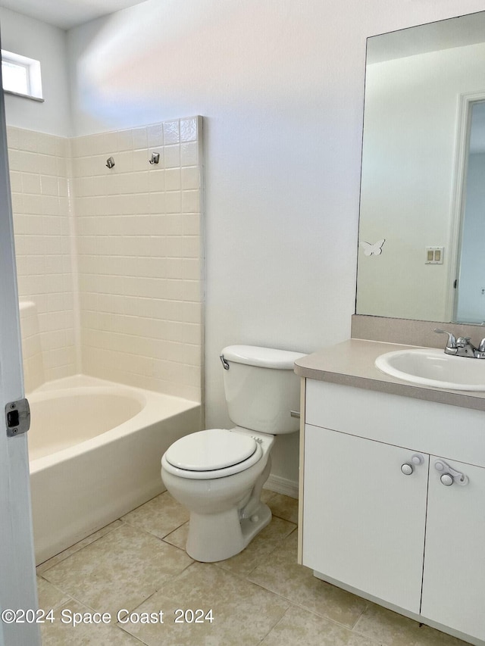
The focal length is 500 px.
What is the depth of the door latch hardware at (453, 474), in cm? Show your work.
Edge pixels: (434, 462), (467, 484)
Real span ~ 11.5 cm
Apparent span = sqrt((467 - 434)**2 + (484 - 462)**2) = 40 px
Distance = focal length * real span / apparent span = 500 * 11.5 / 40 = 143.8 cm
